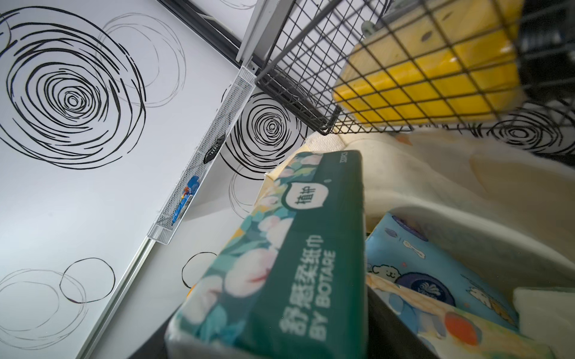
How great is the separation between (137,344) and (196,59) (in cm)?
79.9

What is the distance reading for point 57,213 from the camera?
49.2 cm

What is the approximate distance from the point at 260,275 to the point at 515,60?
10.4 cm

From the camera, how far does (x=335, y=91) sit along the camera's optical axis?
13.8cm

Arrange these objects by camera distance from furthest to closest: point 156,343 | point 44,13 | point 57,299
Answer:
point 57,299
point 44,13
point 156,343

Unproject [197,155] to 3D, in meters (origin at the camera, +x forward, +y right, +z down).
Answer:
(0.522, -0.218, -0.058)

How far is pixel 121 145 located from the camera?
516 mm

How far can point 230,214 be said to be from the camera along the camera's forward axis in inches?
25.32

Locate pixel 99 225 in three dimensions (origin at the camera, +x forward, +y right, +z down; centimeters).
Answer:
(52.6, -47.7, 11.3)

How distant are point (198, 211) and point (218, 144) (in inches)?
8.88

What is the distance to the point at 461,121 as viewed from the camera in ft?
0.30

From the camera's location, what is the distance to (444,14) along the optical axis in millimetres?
78

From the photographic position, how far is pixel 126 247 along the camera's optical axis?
554 millimetres

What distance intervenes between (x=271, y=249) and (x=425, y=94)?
3.68 inches

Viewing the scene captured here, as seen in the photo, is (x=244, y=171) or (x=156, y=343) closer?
(x=156, y=343)

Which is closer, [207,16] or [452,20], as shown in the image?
[452,20]

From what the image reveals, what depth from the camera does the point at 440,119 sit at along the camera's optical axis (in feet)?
0.32

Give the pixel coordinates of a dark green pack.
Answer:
(295,249)
